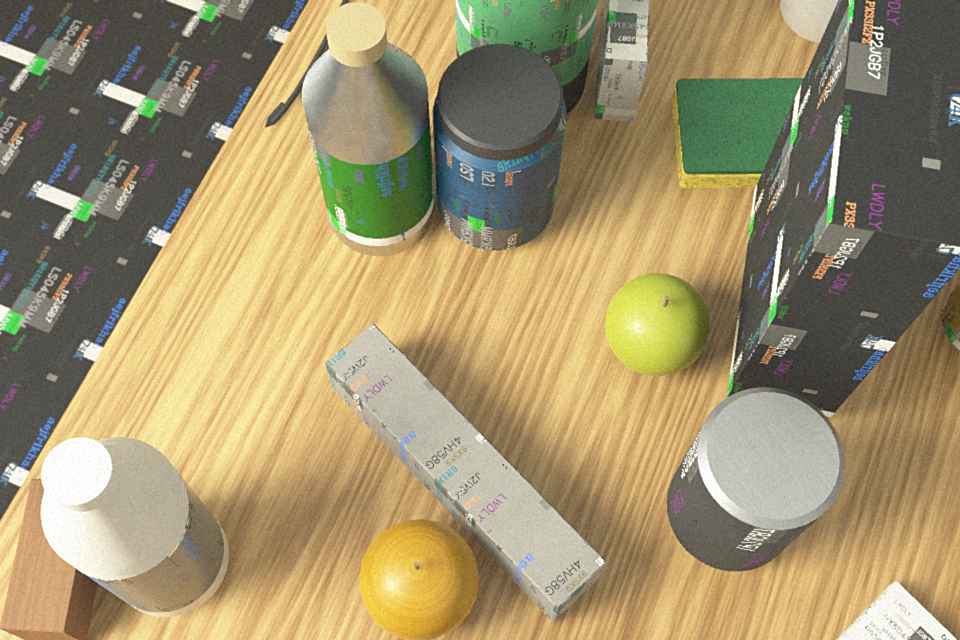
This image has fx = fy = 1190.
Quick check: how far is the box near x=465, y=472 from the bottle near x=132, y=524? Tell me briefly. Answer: Looks like 0.189 metres.
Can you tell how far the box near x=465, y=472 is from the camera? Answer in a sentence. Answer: I'd estimate 0.657 metres.
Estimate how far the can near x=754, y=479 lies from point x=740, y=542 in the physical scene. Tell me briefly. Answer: Somewhere around 0.045 metres.
